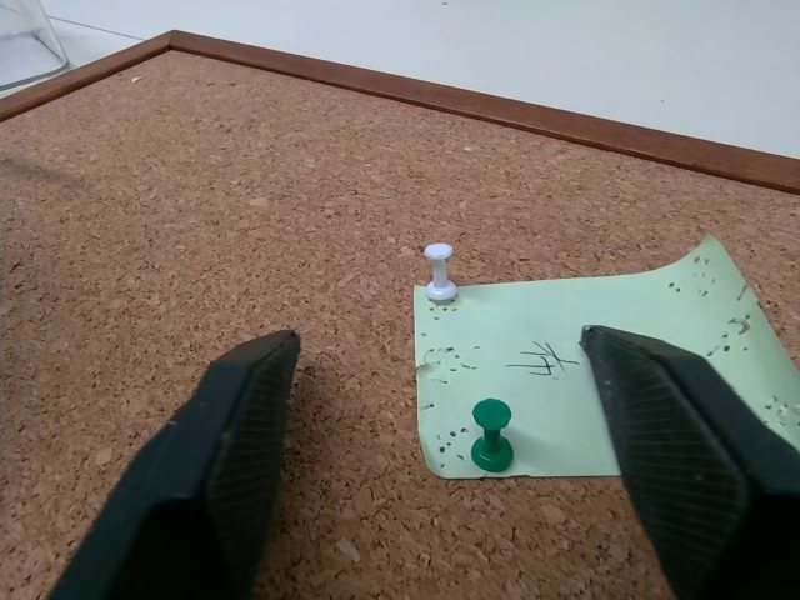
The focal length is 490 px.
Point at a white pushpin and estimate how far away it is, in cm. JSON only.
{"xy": [440, 290], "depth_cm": 11.9}
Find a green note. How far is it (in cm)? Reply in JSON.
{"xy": [504, 340], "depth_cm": 11.1}
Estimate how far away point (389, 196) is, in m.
0.153
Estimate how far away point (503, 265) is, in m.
0.129
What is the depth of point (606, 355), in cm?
9.4
